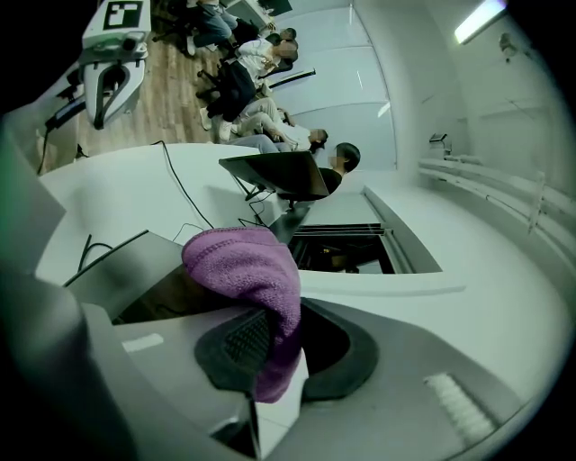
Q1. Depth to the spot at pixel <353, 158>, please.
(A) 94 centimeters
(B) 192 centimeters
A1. (A) 94 centimeters

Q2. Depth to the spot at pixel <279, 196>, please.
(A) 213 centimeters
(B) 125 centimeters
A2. (B) 125 centimeters

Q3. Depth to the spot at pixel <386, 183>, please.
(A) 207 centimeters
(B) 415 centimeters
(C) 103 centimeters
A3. (A) 207 centimeters

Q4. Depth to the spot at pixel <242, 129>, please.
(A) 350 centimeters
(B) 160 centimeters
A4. (B) 160 centimeters

